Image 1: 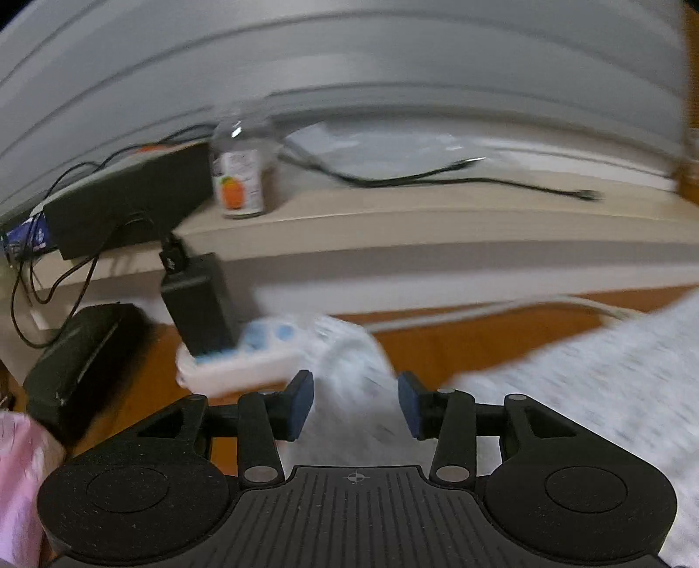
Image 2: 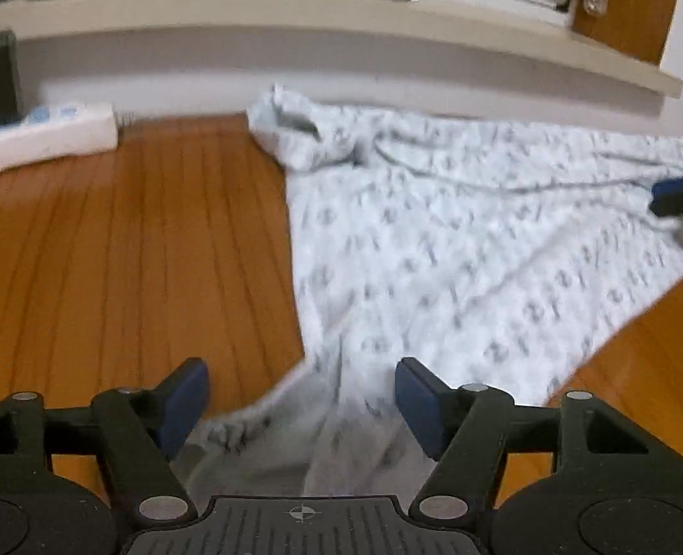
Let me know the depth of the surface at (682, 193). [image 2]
approx. 11.9 in
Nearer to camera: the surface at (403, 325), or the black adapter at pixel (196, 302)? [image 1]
the black adapter at pixel (196, 302)
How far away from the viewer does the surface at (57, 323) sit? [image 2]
approx. 7.6 in
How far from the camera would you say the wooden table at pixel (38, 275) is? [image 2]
approx. 8.3 in
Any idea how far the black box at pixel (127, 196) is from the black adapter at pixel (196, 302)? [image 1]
approx. 3.8 in
